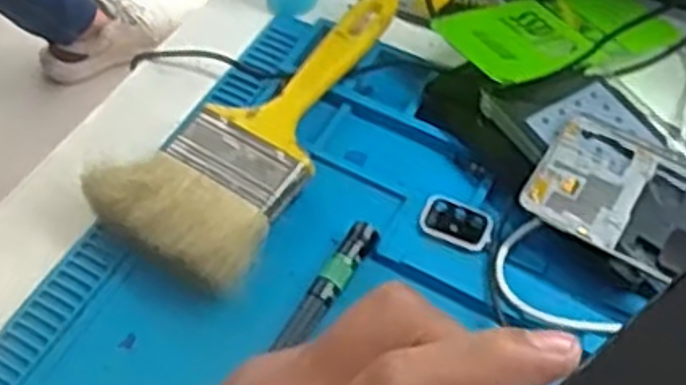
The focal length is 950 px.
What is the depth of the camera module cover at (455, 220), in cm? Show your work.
Endpoints: (420, 211), (491, 239)
Physical size ≈ 3.9 cm
Apparent size = sqrt((491 - 420)^2 + (239 - 211)^2) = 76 px
Depth = focal length * physical size / apparent size = 950 * 3.9 / 76 = 48.8 cm
